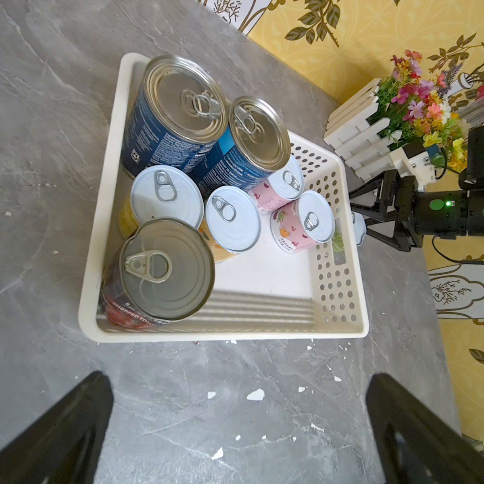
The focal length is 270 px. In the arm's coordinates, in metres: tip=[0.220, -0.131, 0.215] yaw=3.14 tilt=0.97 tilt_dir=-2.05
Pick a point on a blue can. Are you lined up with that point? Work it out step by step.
Blue can: at (177, 123)
Going straight down, the gripper lands at: (114, 359)
Error right in the image: about 0.007 m
Error up in the image: about 0.186 m
Image right, in the arm's axes = (cos(yaw), sin(yaw)) = (cos(3.14), sin(3.14)) = (-1.000, 0.002)
Image up, in the arm's axes = (-sin(yaw), cos(yaw)) = (-0.002, -1.000)
Move = error right * image right + error up * image up = 0.007 * (-1.000, 0.002) + 0.186 * (-0.002, -1.000) = (-0.007, -0.186) m
Target = tip + move = (0.220, -0.131) + (-0.007, -0.186) = (0.213, -0.317) m
Distance to move = sqrt((-0.007)^2 + (-0.186)^2) = 0.186 m
Lined up (within 0.02 m)? 0.186 >= 0.02, so no
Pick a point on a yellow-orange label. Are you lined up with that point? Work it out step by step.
Yellow-orange label: at (223, 253)
Going straight down, the gripper lands at: (114, 359)
Error right in the image: about 0.092 m
Error up in the image: about 0.102 m
Image right, in the arm's axes = (cos(yaw), sin(yaw)) = (cos(3.14), sin(3.14)) = (-1.000, 0.002)
Image up, in the arm's axes = (-sin(yaw), cos(yaw)) = (-0.002, -1.000)
Move = error right * image right + error up * image up = 0.092 * (-1.000, 0.002) + 0.102 * (-0.002, -1.000) = (-0.092, -0.102) m
Target = tip + move = (0.220, -0.131) + (-0.092, -0.102) = (0.128, -0.233) m
Distance to move = sqrt((-0.092)^2 + (-0.102)^2) = 0.137 m
Lined up (within 0.02 m)? 0.137 >= 0.02, so no
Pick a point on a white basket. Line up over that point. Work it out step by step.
White basket: at (279, 295)
Going straight down, the gripper lands at: (114, 359)
Error right in the image: about 0.217 m
Error up in the image: about 0.074 m
Image right, in the arm's axes = (cos(yaw), sin(yaw)) = (cos(3.14), sin(3.14)) = (-1.000, 0.002)
Image up, in the arm's axes = (-sin(yaw), cos(yaw)) = (-0.002, -1.000)
Move = error right * image right + error up * image up = 0.217 * (-1.000, 0.002) + 0.074 * (-0.002, -1.000) = (-0.217, -0.074) m
Target = tip + move = (0.220, -0.131) + (-0.217, -0.074) = (0.003, -0.205) m
Distance to move = sqrt((-0.217)^2 + (-0.074)^2) = 0.229 m
Lined up to begin with (within 0.02 m)? 0.229 >= 0.02, so no
